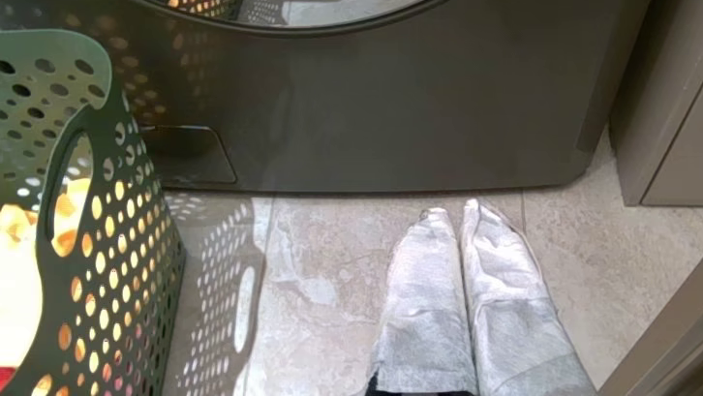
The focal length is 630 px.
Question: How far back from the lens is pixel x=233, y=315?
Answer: 0.778 metres.

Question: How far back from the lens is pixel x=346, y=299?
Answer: 0.772 metres.

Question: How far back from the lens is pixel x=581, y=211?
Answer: 0.805 metres.

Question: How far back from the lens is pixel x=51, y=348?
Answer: 0.484 metres.

